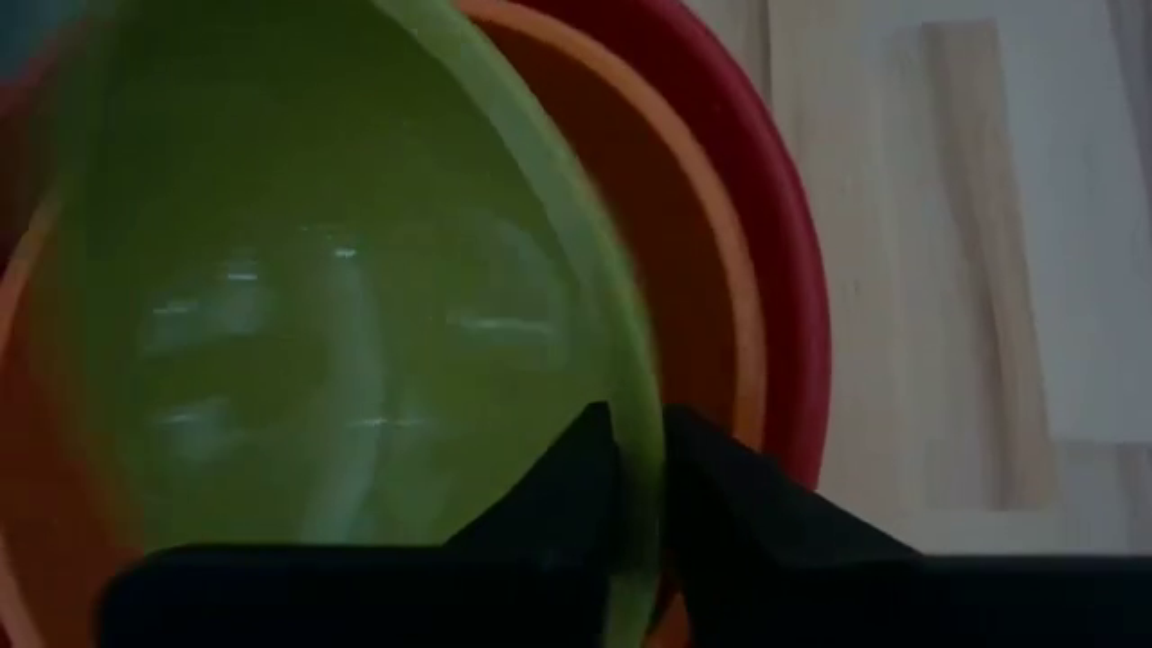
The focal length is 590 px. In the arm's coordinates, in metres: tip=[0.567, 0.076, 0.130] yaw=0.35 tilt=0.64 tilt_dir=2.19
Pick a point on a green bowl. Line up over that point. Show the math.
Green bowl: at (344, 324)
Going straight down, the gripper lands at: (634, 425)
Offset right in the picture ~ -0.077 m
Offset up in the picture ~ 0.029 m
Picture right, in the arm's axes = (cos(yaw), sin(yaw)) = (cos(0.35), sin(0.35)) = (0.939, 0.343)
Picture up, in the arm's axes = (-sin(yaw), cos(yaw)) = (-0.343, 0.939)
Move = offset right * picture right + offset up * picture up = -0.077 * (0.939, 0.343) + 0.029 * (-0.343, 0.939) = (-0.082, 0.001) m
New position = tip + move = (0.567, 0.076) + (-0.082, 0.001) = (0.485, 0.077) m
Length of the move = sqrt((-0.082)**2 + 0.001**2) = 0.082 m
Lined up before the move (within 0.02 m)? 0.082 >= 0.02, so no
